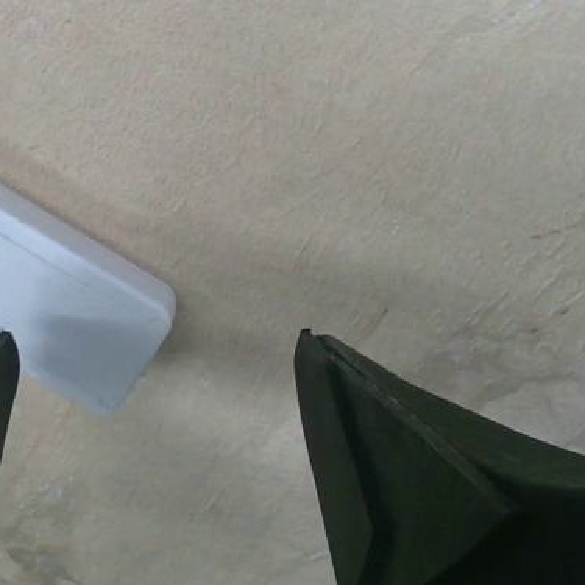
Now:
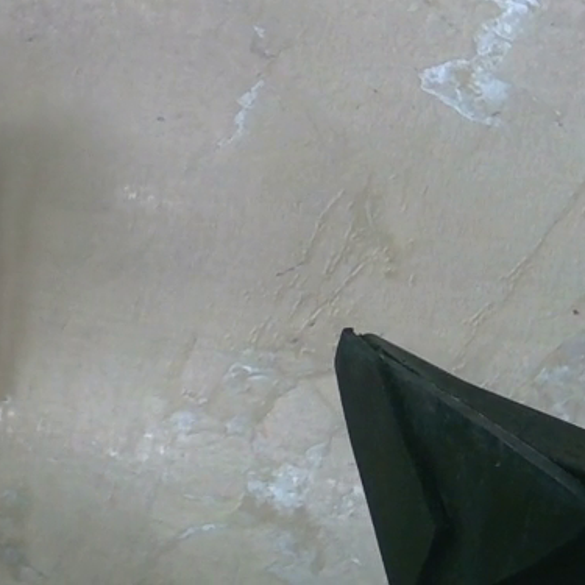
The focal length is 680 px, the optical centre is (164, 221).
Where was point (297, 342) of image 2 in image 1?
[535, 333]
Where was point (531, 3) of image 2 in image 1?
out of view
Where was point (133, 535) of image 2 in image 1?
[237, 554]
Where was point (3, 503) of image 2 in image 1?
[40, 499]
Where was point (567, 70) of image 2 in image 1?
out of view
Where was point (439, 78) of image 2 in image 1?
out of view
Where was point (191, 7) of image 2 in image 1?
out of view
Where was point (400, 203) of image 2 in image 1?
out of view
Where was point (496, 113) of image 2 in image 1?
out of view
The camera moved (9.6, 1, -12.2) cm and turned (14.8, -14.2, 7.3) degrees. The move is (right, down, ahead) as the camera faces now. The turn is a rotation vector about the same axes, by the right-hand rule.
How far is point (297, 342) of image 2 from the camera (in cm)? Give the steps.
In image 1: (535, 333)
Lens distortion: small
Corrected for the turn = (535, 333) rotated by (-14.8, 14.2, -7.3) degrees = (869, 494)
Parallax in x = 869 - 297 = 572 px
Pixels from centre = 869 - 164 = 705 px
Depth = (focal length * move right - pixels from centre * move ahead) / parallax = (680 * 9.6 - 705 * (-12.2)) / 572 = (6528 - (-8601)) / 572 = 15129 / 572 = 26.4 cm
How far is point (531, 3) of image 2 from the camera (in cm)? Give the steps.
In image 1: out of view, so can't triangulate
Depth ~ 24.1 cm
